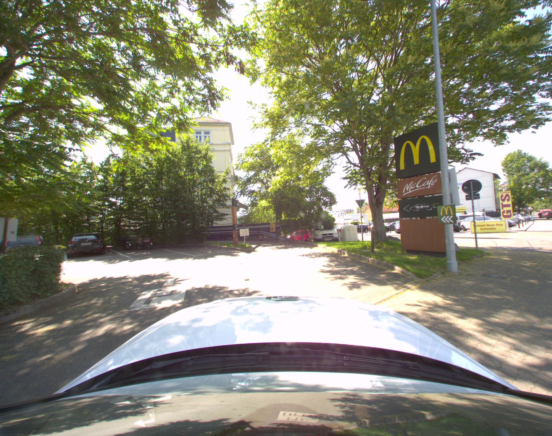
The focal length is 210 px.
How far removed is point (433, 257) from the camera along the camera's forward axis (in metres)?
6.64

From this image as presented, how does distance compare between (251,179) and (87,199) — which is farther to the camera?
(251,179)

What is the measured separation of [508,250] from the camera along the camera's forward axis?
8896 millimetres

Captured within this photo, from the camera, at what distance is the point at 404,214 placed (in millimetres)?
7573

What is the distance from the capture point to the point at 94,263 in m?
10.7

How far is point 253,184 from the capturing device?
1994cm

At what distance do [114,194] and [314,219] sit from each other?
14.7 metres

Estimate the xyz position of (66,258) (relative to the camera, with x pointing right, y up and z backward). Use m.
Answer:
(-5.29, -1.04, -5.13)

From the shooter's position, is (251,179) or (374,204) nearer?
(374,204)

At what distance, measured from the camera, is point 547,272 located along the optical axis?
5110 mm

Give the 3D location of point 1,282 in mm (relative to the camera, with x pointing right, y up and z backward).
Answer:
(-4953, -1148, -3672)

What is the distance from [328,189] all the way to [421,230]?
1165cm

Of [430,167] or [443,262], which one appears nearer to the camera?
[443,262]

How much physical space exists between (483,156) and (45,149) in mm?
12158

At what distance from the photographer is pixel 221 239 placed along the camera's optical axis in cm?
2110

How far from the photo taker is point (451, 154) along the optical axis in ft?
25.5

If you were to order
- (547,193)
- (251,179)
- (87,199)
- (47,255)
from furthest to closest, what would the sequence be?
(547,193) > (251,179) > (87,199) > (47,255)

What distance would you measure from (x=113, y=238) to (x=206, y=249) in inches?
336

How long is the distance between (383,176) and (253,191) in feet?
44.3

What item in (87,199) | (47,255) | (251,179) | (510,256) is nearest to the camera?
(47,255)

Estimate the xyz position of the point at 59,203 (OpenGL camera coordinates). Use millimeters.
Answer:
(-5757, 338, -5401)

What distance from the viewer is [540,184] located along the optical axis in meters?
47.2

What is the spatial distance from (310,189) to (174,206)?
10.6 m
